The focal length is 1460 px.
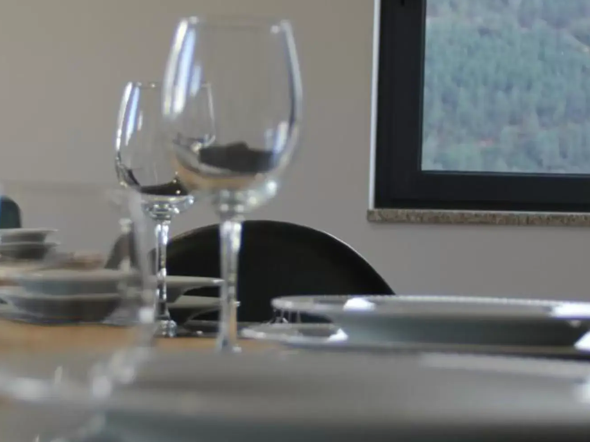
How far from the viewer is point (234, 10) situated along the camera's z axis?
3926 millimetres

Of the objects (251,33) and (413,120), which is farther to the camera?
(413,120)

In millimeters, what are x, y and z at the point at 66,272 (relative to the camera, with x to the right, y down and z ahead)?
(-89, 20, 566)

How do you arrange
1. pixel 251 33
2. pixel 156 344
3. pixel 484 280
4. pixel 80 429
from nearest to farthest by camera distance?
pixel 80 429
pixel 251 33
pixel 156 344
pixel 484 280

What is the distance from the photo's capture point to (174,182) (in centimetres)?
115

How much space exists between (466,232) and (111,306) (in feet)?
11.1

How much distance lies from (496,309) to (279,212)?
120 inches

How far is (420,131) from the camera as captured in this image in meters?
3.97

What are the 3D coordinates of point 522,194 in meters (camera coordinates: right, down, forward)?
(0.61, -0.07, 3.96)

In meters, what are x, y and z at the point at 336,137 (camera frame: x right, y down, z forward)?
(0.11, -0.22, 3.88)

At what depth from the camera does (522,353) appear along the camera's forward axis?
2.82 ft

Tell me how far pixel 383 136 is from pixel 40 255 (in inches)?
135

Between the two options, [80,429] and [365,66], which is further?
[365,66]

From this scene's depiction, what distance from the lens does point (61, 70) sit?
3999 millimetres

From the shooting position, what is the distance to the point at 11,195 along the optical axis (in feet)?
1.74

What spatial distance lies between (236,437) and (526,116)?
371cm

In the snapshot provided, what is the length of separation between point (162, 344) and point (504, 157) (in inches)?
120

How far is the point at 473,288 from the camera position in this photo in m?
3.88

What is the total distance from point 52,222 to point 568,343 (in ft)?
1.43

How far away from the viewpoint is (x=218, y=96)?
695 millimetres

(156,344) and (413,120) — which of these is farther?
(413,120)

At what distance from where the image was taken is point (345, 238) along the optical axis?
3890mm

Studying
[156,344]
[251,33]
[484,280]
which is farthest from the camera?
[484,280]
